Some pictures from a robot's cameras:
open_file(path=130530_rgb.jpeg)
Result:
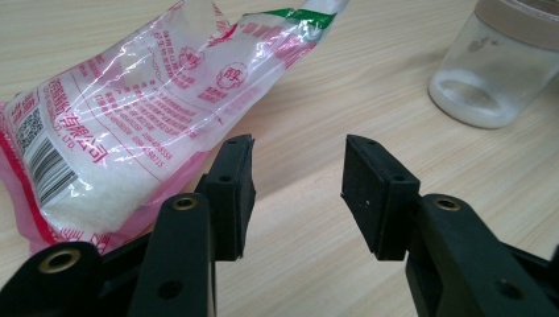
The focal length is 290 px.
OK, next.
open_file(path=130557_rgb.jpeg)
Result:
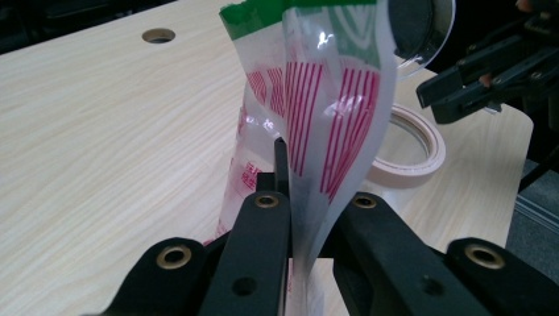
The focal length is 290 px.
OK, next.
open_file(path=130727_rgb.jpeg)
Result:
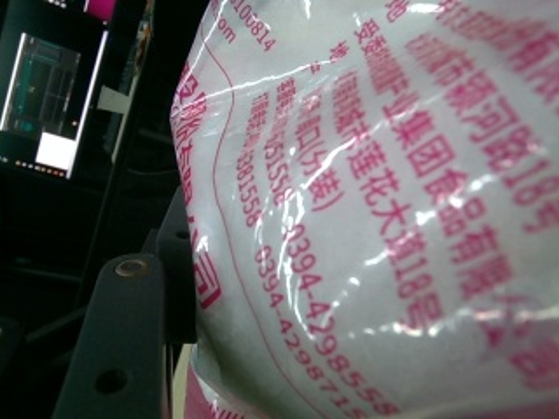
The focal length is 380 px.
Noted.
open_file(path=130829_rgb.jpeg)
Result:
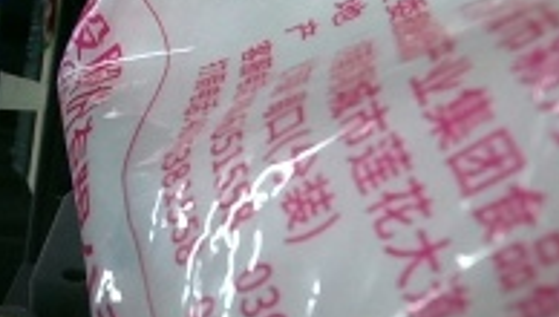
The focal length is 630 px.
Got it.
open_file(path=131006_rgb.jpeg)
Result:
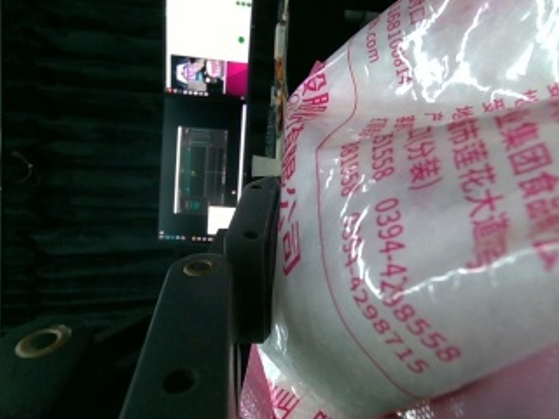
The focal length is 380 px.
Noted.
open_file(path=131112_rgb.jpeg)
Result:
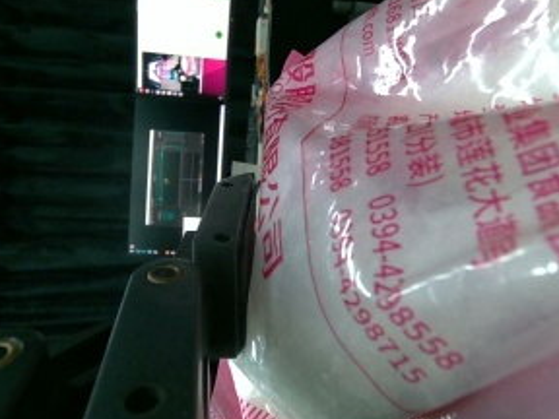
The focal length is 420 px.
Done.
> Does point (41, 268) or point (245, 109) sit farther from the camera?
Point (41, 268)
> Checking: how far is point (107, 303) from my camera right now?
2099 mm
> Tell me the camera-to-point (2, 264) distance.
2058 mm
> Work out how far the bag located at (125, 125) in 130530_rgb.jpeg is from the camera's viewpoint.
148 mm
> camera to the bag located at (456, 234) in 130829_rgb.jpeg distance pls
63 mm
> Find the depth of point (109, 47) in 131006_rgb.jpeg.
1988 mm
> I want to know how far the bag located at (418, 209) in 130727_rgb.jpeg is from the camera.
54 mm
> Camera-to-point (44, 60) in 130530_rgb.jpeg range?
245 mm
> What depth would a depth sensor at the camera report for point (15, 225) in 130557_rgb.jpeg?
232 mm
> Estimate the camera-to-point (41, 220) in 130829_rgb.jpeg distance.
1054 mm
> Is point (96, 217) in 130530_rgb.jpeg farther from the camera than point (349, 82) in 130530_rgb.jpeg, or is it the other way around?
Point (349, 82) in 130530_rgb.jpeg
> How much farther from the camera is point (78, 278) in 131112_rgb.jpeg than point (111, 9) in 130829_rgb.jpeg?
1967 mm
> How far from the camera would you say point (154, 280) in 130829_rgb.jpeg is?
75 mm
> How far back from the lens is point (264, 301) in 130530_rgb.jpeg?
144 mm
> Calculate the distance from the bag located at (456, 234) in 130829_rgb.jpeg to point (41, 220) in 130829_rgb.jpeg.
1087 mm
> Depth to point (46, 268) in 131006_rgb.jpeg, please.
2127 mm
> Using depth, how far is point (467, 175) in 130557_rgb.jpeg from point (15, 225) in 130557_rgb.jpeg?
438 mm
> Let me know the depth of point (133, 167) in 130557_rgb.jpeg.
280 mm
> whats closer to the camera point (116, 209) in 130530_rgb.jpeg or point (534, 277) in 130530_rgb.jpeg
Point (534, 277) in 130530_rgb.jpeg
